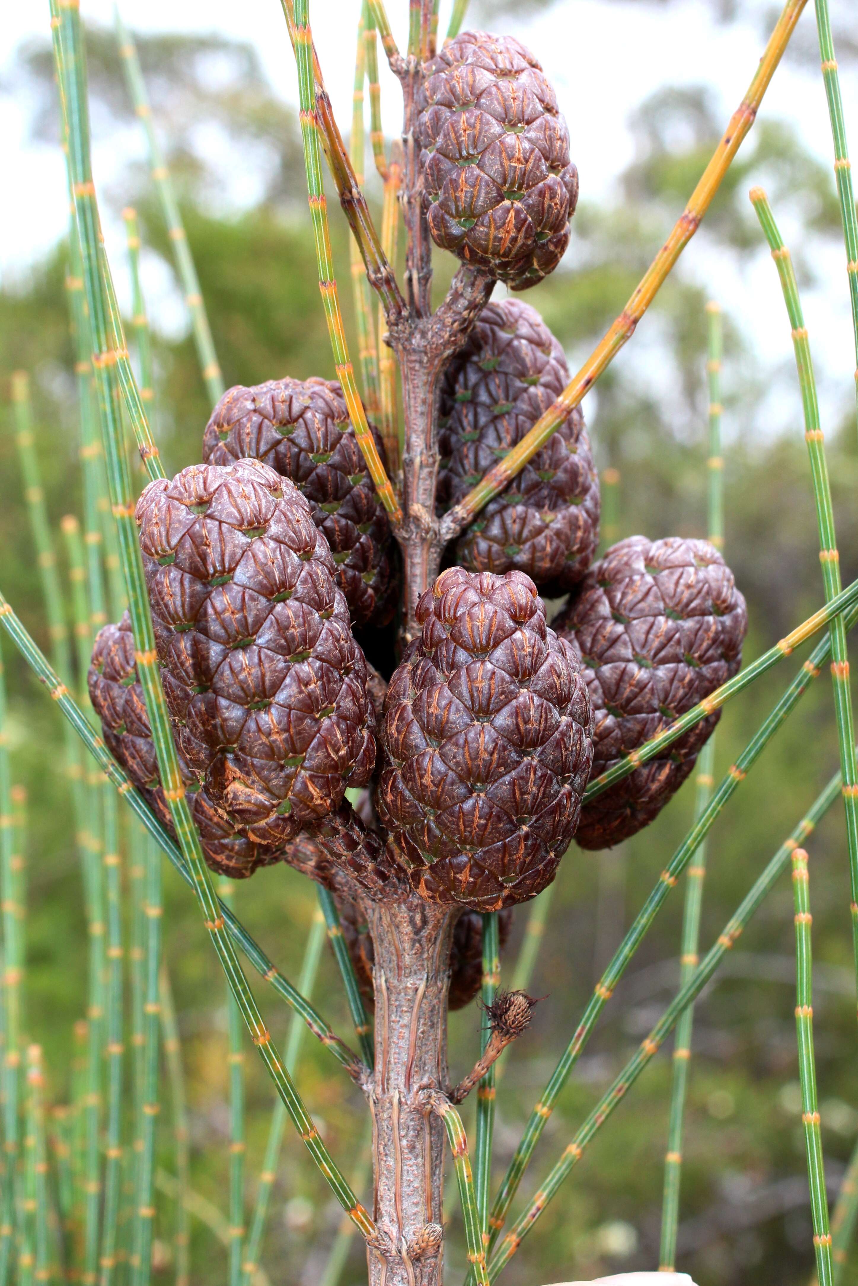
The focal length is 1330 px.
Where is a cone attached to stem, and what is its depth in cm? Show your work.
Location: (651, 668)
Edge pixels: (618, 842), (674, 536)
Apparent size = √((674 − 618)² + (842 − 536)²) = 311 px
Physical size ≈ 2.8 cm
Depth = focal length × physical size / apparent size = 1330 × 2.8 / 311 = 12.0 cm
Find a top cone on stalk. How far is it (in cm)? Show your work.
Location: (494, 160)
Edge pixels: (471, 31), (520, 288)
Apparent size = √((520 − 471)² + (288 − 31)²) = 262 px
Physical size ≈ 2.1 cm
Depth = focal length × physical size / apparent size = 1330 × 2.1 / 262 = 10.7 cm
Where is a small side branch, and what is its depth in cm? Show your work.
Location: (500, 1037)
Edge pixels: (457, 1102), (524, 993)
Apparent size = √((524 − 457)² + (1102 − 993)²) = 128 px
Physical size ≈ 1.1 cm
Depth = focal length × physical size / apparent size = 1330 × 1.1 / 128 = 11.4 cm
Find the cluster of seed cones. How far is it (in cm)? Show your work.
Location: (484, 619)
Edge pixels: (368, 989), (522, 48)
Apparent size = √((522 − 368)² + (989 − 48)²) = 954 px
Physical size ≈ 7.6 cm
Depth = focal length × physical size / apparent size = 1330 × 7.6 / 954 = 10.6 cm
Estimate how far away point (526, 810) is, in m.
0.101
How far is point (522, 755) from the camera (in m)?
0.101
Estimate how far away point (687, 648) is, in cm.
11.8
